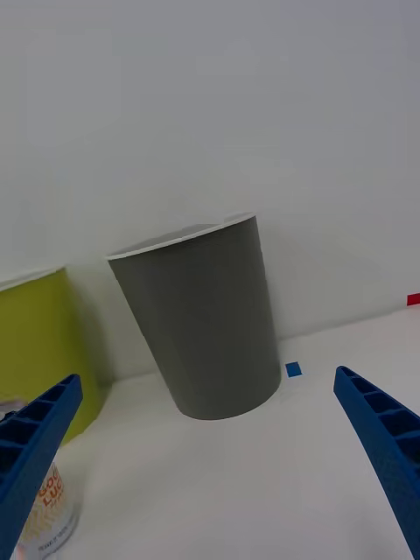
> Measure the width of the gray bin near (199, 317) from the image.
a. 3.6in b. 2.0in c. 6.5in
c.
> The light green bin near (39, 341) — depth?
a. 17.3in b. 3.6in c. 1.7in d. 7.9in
a.
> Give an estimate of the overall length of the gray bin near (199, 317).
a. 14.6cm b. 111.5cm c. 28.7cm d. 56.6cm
c.
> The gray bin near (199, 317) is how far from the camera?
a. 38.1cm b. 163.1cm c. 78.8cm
a.
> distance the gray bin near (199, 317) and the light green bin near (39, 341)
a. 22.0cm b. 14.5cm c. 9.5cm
a.
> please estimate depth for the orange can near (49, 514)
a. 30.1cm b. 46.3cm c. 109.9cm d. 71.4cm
a.
